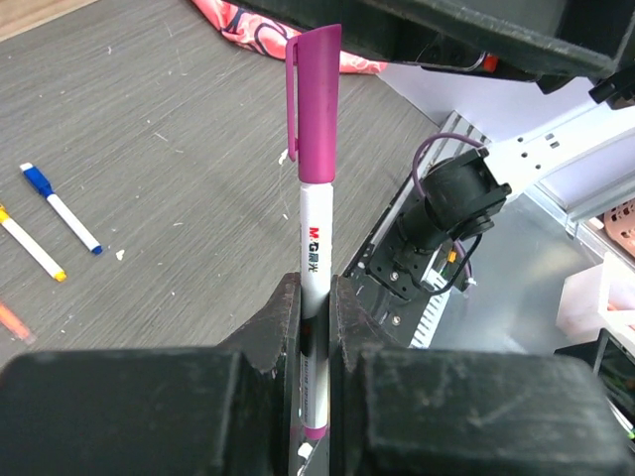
| the surface at (327, 405) distance to camera (cm) | 14 |
| depth of the surface at (510, 173) (cm) | 40 |
| closer to viewer the surface at (63, 228) vs the surface at (378, 22) | surface at (378, 22) |
| the surface at (326, 52) depth value (cm) | 10 |
| estimated 3D distance, the surface at (63, 228) to the surface at (510, 173) (cm) | 45 |
| true distance the surface at (326, 52) to the surface at (327, 405) (cm) | 12 |
| measured depth of the surface at (63, 303) (cm) | 34 |
